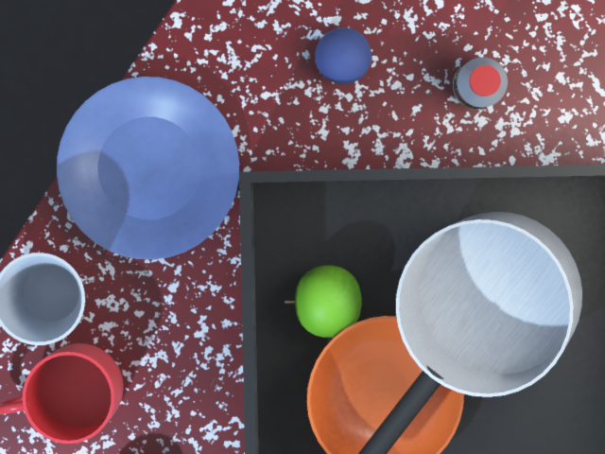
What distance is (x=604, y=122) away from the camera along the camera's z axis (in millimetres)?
2232

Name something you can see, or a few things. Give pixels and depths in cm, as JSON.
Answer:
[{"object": "plate", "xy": [147, 167], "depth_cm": 223.0}, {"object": "cup", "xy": [40, 299], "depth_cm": 223.3}]

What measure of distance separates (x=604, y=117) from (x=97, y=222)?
0.526 m

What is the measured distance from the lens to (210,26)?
223.0cm

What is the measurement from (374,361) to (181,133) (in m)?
0.304

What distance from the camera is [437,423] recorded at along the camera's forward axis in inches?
87.50

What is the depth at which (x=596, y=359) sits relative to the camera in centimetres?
223.5

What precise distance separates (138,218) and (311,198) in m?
0.177

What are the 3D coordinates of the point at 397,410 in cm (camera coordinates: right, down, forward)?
(9.1, 17.6, 210.3)

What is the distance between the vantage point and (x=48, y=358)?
2.131m

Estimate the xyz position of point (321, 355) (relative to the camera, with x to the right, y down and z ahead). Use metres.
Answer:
(0.019, 0.127, 2.168)

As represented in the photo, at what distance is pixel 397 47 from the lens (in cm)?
223.1

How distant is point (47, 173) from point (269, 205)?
907mm

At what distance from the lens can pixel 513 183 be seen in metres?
2.231

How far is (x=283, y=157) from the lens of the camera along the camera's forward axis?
223.4 cm
